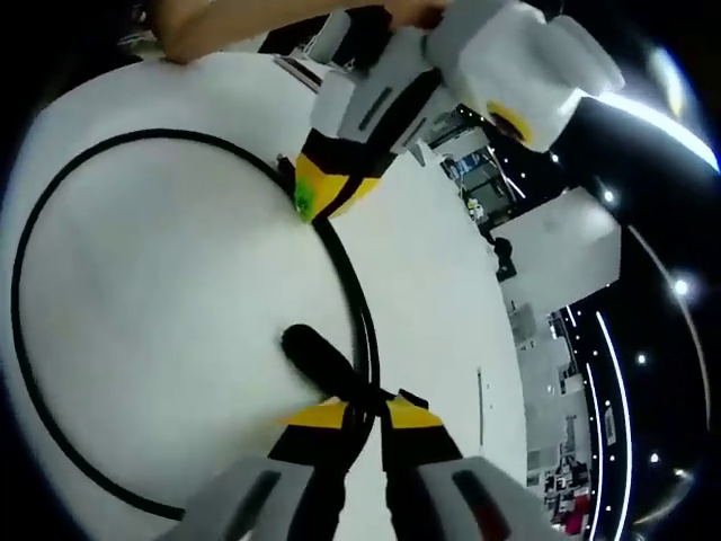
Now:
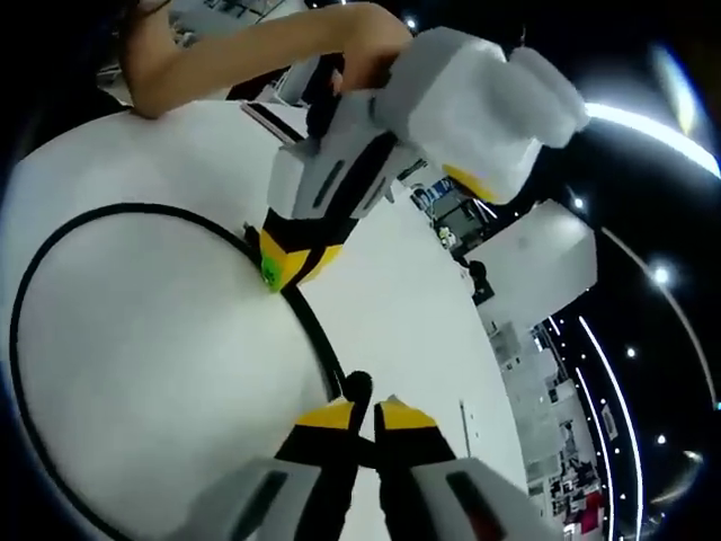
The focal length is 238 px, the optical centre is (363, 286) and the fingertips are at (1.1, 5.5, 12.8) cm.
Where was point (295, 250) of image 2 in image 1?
[334, 173]
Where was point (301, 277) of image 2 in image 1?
[335, 208]
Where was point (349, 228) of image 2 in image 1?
[387, 162]
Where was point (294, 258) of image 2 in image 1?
[331, 183]
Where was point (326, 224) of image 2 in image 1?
[366, 152]
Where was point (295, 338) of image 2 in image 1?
[325, 275]
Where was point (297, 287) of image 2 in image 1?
[329, 221]
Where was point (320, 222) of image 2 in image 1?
[362, 148]
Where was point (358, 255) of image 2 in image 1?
[387, 206]
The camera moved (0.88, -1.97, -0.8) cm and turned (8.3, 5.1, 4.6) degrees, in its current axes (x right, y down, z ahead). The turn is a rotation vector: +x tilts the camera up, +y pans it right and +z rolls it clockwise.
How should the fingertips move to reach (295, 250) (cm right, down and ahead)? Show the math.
Match in image 1: (334, 173)
Lens distortion: too large to triangulate
Depth by eye: about 13.6 cm
Right of the camera = (x - centre x) * depth / focal length = (295 - 363) * 13.6 / 238 = -3.9 cm
Down from the camera = (y - centre y) * depth / focal length = (250 - 286) * 13.6 / 238 = -2.1 cm
Offset = (right, down, depth) - fingertips = (-3.9, -2.1, 13.6) - (1.1, 5.5, 12.8) = (-5.0, -7.6, 0.8) cm
Between the fingers? no
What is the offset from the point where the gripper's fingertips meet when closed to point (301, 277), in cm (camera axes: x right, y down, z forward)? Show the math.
Match in image 1: (335, 208)
Lens distortion: too large to triangulate
Depth by eye: about 17.0 cm
Right of the camera: about -4.6 cm
Down from the camera: about -0.6 cm
Offset = (right, down, depth) - fingertips = (-4.6, -0.6, 17.0) - (1.1, 5.5, 12.8) = (-5.7, -6.1, 4.2) cm
Between the fingers? no
